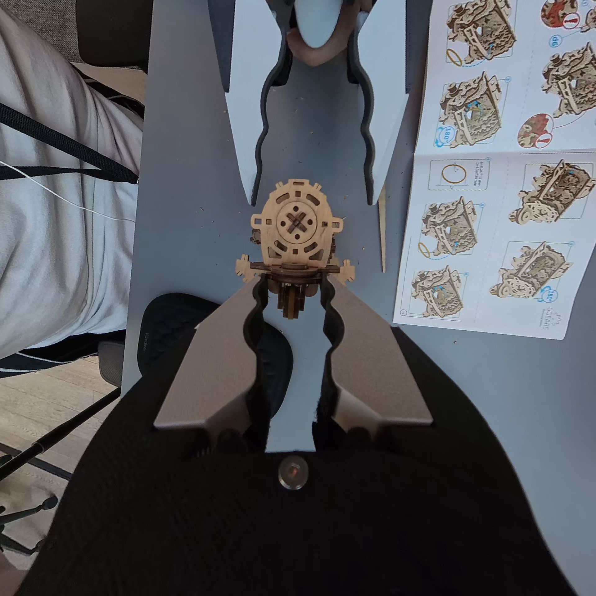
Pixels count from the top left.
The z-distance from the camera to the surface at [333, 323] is 102 mm.
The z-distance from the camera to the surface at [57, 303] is 275 mm.
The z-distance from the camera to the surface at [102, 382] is 1317 mm.
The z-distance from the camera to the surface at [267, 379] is 267 mm.
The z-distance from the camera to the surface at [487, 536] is 42 mm.
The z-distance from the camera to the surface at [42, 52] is 247 mm.
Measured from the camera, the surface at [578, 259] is 203 mm away.
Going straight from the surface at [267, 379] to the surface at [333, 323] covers 187 mm.
